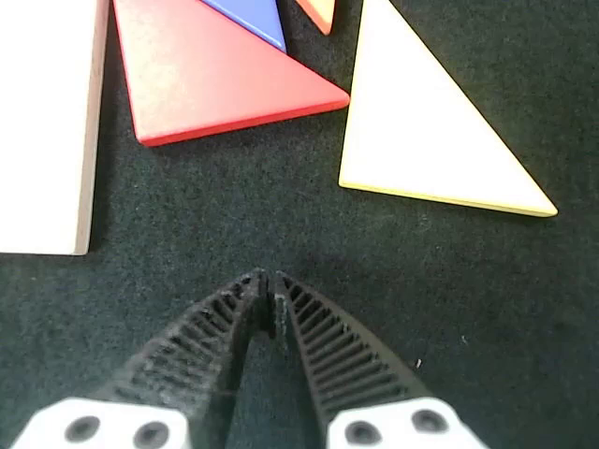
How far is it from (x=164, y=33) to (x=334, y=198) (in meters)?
0.079

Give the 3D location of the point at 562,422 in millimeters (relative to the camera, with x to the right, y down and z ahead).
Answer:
(88, 67, 138)

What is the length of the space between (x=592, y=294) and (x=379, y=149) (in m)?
0.086

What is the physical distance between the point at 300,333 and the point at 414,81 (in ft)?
0.301

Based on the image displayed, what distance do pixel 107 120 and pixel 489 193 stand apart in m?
0.129

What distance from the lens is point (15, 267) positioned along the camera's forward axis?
140 mm

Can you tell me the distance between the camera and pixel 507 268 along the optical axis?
0.142 meters

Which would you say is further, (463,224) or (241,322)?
(463,224)

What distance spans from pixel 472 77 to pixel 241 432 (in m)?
0.140

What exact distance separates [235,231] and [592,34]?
143 mm

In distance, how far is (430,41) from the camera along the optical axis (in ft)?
0.483

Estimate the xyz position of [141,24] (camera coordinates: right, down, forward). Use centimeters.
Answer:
(-5.1, -6.4, 14.2)

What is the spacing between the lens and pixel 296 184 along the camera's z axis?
14.3 centimetres

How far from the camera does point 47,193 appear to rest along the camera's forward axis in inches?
5.45

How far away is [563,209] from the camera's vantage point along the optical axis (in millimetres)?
143

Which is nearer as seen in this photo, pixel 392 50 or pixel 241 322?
pixel 241 322

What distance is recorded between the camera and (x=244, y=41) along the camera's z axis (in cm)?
14.2

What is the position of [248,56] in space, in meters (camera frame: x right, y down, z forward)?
(-0.015, -0.054, 0.141)

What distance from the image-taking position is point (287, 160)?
5.66 inches

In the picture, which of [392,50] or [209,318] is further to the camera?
[392,50]

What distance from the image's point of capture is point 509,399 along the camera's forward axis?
0.454 ft
